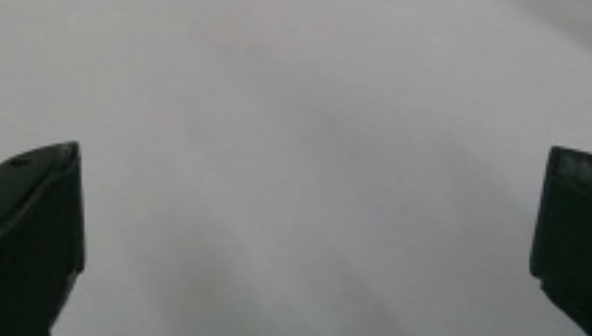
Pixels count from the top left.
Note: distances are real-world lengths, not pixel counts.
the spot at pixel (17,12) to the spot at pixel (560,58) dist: 7 inches
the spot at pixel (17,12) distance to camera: 7 inches
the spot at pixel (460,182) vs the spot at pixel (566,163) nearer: the spot at pixel (566,163)
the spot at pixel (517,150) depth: 6 inches
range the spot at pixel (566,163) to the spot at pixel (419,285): 2 inches
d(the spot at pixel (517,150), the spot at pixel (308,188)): 2 inches
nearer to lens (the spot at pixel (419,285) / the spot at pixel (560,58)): the spot at pixel (419,285)
